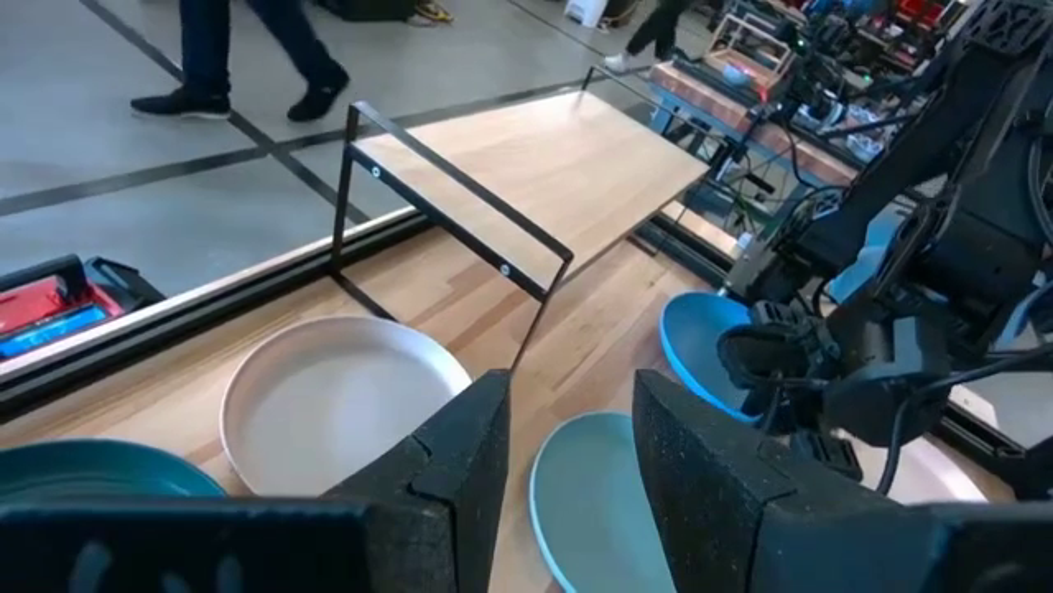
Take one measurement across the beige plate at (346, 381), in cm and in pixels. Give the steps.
True size ≈ 17.5 cm
Opposite edges: (233, 465), (414, 330)
Size in the image = √((414 − 233)² + (465 − 330)²) = 226 px
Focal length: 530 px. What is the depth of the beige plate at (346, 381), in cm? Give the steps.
Distance = focal length × true size / size in the image = 530 × 17.5 / 226 = 41.0 cm
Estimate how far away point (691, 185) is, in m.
0.614
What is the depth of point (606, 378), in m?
0.540
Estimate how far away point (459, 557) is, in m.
0.061
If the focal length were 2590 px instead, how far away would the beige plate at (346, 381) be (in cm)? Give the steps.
Distance = focal length × true size / size in the image = 2590 × 17.5 / 226 = 200.6 cm
